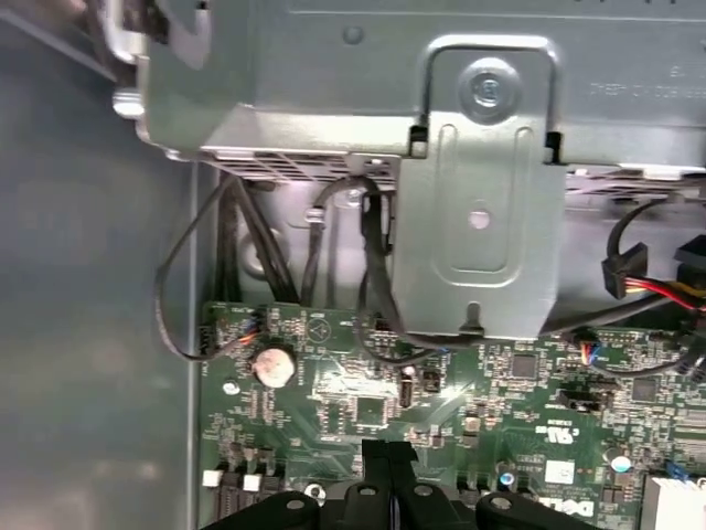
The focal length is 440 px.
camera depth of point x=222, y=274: 23.5 centimetres
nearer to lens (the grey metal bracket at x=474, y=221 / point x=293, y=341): The grey metal bracket at x=474, y=221
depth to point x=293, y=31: 12.7 centimetres
